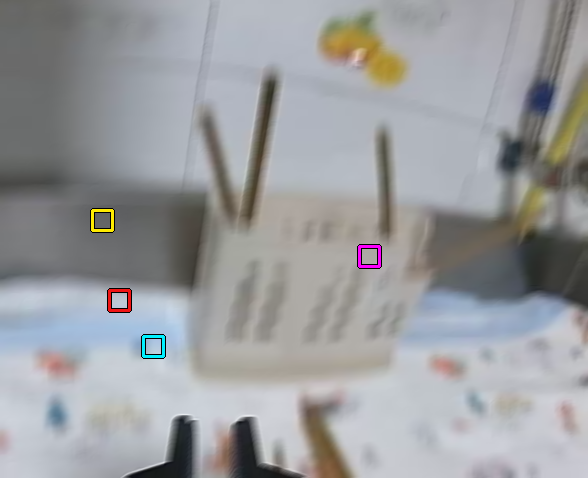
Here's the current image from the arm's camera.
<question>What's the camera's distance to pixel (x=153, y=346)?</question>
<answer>39.4 centimeters</answer>
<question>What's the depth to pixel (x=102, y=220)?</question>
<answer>39.0 centimeters</answer>
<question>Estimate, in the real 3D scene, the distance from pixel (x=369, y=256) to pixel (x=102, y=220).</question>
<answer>22.3 centimeters</answer>
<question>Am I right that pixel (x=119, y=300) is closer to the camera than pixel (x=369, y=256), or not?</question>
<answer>No</answer>
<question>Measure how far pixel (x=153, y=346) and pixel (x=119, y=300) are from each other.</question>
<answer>5.4 centimeters</answer>
